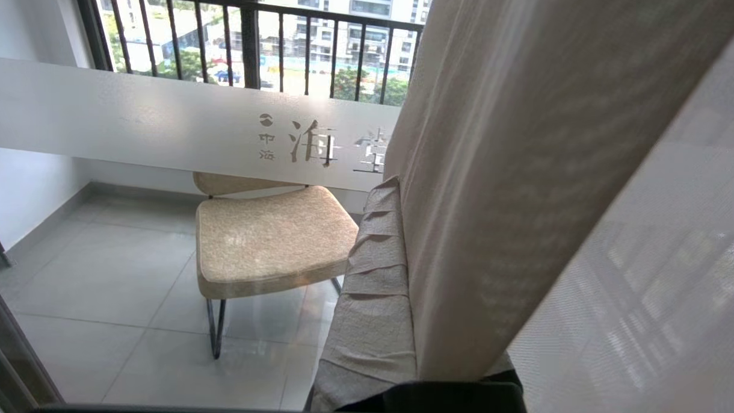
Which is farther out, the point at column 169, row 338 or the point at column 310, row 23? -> the point at column 310, row 23
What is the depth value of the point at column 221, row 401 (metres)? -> approx. 1.32 m
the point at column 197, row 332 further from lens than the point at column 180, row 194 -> no
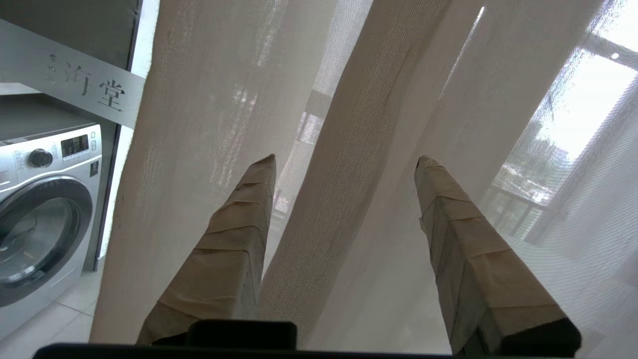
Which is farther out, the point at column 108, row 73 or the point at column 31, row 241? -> the point at column 31, row 241
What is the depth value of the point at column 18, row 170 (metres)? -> approx. 0.96 m
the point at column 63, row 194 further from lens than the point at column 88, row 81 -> yes
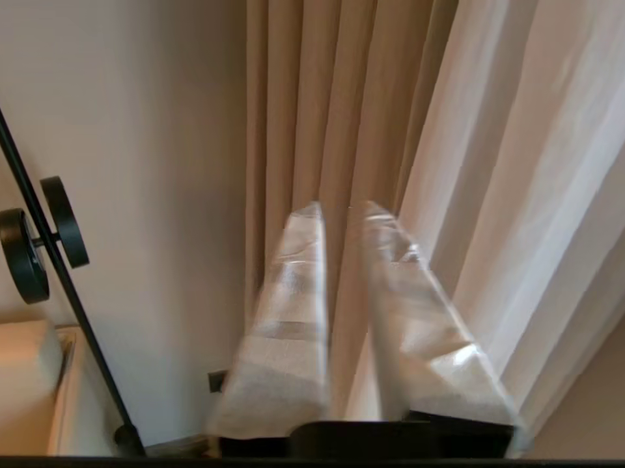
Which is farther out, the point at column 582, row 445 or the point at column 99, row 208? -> the point at column 99, row 208
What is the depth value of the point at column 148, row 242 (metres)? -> approx. 0.89 m
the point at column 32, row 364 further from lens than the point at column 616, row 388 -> yes
